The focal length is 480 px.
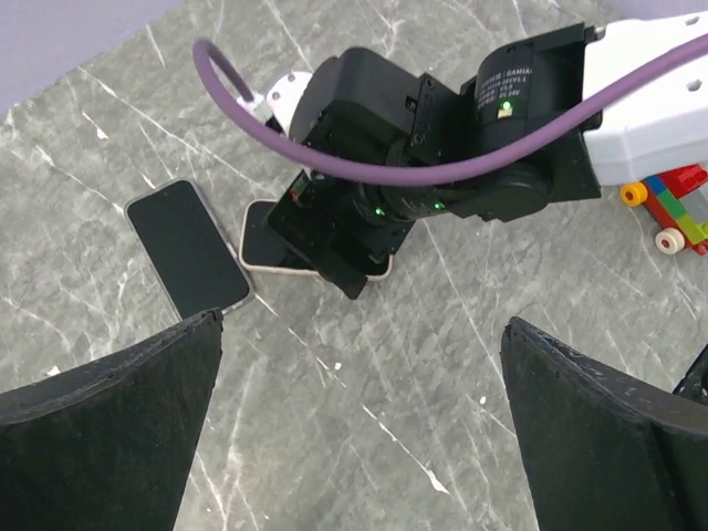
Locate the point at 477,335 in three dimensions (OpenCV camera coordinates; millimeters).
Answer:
(124, 70, 471)

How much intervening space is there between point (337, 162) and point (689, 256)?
463 mm

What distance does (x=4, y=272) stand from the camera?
47.7 centimetres

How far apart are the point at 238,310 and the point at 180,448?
357 mm

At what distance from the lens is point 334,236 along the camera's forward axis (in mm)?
384

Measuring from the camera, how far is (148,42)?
0.570m

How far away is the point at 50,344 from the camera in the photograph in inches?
17.96

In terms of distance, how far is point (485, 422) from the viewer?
444mm

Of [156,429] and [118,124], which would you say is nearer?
[156,429]

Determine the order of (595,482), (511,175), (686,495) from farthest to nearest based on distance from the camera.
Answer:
(511,175) → (595,482) → (686,495)

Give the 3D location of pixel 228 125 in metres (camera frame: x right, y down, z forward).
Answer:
(-0.138, -0.155, 0.538)

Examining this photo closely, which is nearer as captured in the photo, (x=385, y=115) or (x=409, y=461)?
(x=385, y=115)

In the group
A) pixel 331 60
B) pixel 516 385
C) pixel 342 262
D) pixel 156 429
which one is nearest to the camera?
pixel 156 429

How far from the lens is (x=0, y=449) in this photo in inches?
2.55

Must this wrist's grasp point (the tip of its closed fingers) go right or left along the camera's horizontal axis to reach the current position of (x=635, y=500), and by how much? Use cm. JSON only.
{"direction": "right", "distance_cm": 4.1}

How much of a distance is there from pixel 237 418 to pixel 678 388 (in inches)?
17.13

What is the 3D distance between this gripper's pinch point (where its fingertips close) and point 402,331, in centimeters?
32.7

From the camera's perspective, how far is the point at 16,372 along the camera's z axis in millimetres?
448

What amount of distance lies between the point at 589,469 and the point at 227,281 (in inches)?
16.61

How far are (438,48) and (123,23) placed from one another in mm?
371

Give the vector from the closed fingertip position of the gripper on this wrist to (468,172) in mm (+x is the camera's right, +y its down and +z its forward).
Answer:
(54, -64, 81)

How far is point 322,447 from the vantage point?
1.424 feet

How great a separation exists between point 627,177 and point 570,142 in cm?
3.9

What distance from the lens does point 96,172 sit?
20.26 inches

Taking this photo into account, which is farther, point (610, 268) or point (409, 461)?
point (610, 268)

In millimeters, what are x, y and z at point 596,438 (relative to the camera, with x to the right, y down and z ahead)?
(43, 31, 82)

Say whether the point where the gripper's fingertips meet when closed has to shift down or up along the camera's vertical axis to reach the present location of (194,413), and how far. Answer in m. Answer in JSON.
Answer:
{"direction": "down", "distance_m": 0.021}
